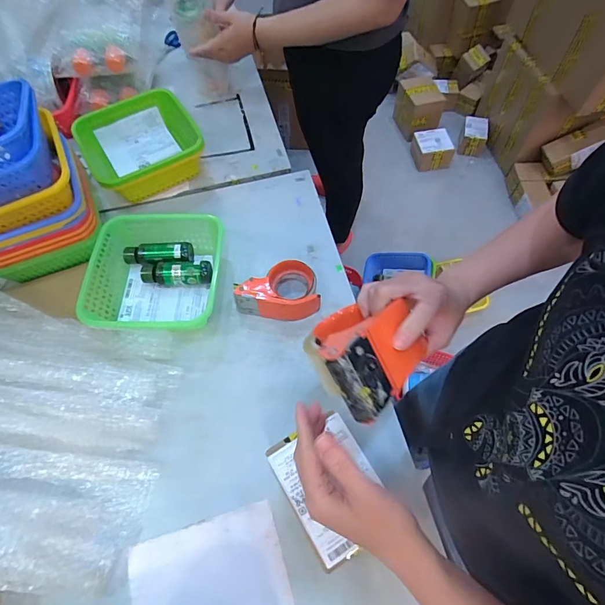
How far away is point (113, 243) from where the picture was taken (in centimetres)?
72.3

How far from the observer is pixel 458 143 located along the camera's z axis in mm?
1888

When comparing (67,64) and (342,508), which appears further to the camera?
(67,64)

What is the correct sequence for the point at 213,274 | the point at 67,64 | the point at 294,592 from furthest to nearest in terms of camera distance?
the point at 67,64, the point at 213,274, the point at 294,592

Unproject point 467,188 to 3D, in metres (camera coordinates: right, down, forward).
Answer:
(0.766, -0.529, 1.803)

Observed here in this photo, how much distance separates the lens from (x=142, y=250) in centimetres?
73.0

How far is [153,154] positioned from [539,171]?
165.2 centimetres

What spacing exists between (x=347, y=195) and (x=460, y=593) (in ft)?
4.21

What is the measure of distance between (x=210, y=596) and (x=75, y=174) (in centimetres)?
68.2

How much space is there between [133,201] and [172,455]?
0.52m

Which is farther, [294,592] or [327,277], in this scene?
[327,277]

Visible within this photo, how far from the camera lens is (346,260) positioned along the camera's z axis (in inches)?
67.82

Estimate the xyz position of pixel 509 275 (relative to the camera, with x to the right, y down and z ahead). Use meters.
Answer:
(0.220, -0.029, 0.413)

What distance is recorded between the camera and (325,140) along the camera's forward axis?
1181 millimetres

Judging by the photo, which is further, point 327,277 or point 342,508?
point 327,277

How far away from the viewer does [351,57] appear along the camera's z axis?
863 mm

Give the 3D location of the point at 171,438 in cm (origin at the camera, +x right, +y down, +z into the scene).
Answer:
(-20.4, 21.2, 60.5)

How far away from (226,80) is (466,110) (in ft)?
5.02

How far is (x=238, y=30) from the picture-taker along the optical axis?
30.16 inches

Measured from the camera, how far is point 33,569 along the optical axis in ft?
1.55

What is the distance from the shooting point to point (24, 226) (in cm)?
62.0

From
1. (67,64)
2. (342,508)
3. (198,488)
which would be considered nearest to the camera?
(342,508)

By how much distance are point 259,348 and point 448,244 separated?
1.35 meters
